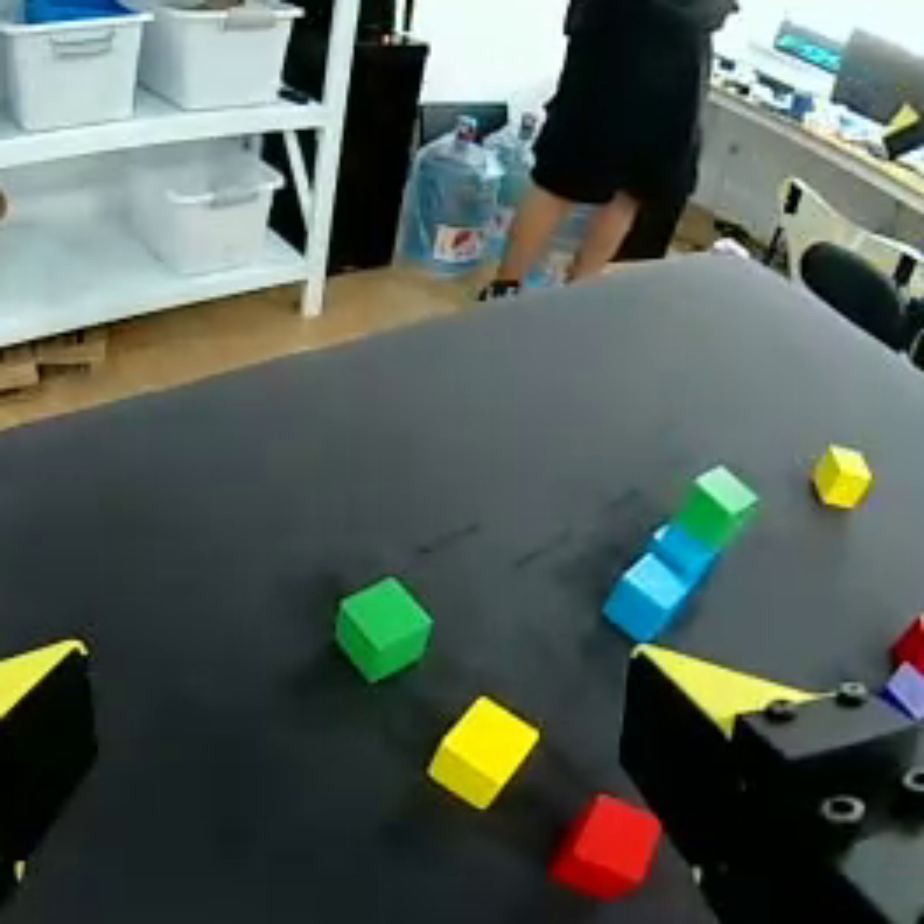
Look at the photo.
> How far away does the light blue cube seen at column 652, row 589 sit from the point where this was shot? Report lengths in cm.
I'd say 33.4 cm.
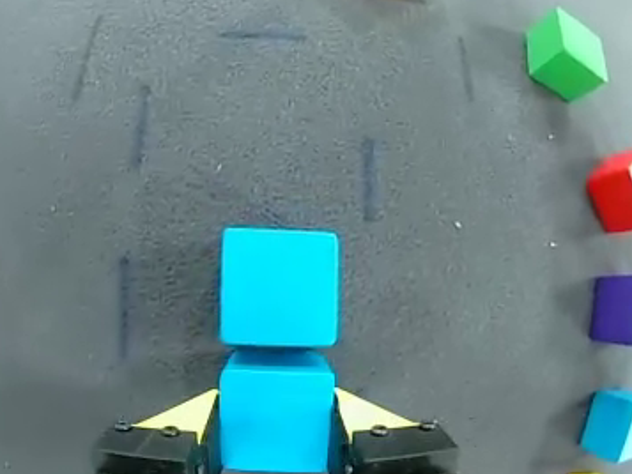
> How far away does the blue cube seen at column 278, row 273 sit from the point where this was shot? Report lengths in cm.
I'd say 9.4 cm.
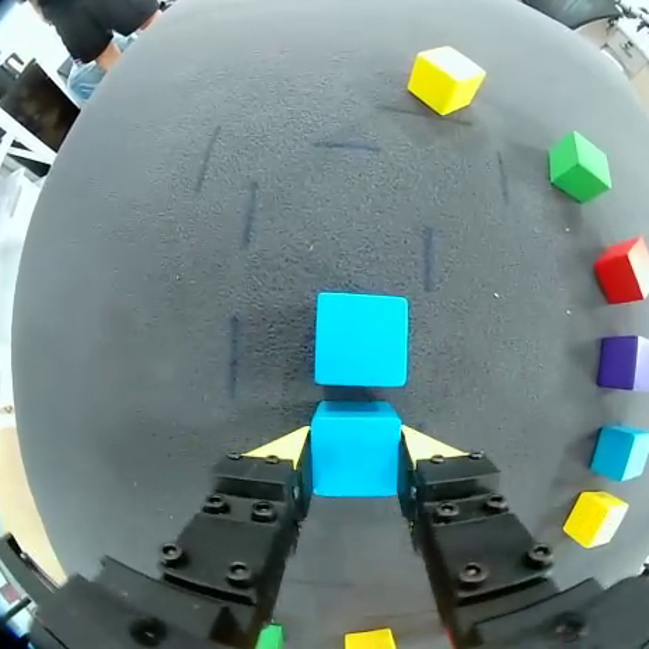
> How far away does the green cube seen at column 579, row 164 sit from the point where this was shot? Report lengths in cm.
I'd say 11.1 cm.
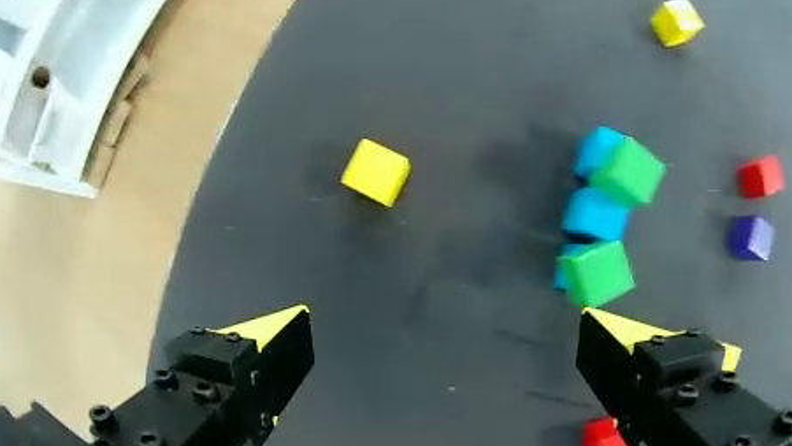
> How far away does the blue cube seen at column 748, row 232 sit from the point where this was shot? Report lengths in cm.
I'd say 22.3 cm.
